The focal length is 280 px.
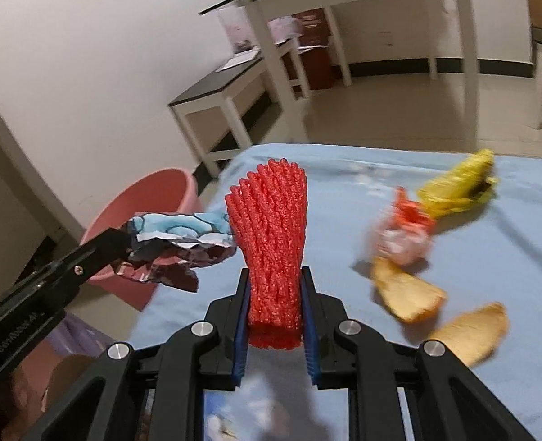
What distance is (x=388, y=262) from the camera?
0.665 feet

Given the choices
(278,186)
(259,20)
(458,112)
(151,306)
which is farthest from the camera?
(458,112)

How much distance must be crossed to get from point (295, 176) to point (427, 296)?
0.425 ft

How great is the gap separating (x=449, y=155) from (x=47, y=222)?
223.5cm

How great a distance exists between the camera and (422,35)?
130.3cm

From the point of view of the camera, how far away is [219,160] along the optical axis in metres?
1.397

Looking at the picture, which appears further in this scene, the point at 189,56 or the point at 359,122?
the point at 359,122

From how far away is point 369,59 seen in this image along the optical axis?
160.0 cm

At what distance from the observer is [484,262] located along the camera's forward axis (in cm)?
18.3

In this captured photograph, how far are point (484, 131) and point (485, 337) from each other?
50.15 inches

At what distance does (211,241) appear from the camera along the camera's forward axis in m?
0.150

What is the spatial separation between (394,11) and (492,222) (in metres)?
1.794

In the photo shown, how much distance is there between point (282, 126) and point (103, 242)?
1520 mm

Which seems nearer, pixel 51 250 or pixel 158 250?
pixel 158 250

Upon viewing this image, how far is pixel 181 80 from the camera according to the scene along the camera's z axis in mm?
1154

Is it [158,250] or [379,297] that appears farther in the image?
[379,297]

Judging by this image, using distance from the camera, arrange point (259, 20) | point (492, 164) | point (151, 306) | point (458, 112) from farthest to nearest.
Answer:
point (458, 112) → point (259, 20) → point (151, 306) → point (492, 164)

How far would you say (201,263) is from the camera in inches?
6.03

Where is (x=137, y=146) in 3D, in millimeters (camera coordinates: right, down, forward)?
(-538, -289, 996)

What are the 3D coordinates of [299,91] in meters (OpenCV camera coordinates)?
(0.200, -0.912, 1.810)

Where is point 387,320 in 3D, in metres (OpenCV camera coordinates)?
(0.089, 0.078, 0.192)

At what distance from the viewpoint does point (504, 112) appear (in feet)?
3.234

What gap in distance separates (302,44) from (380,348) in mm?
1913
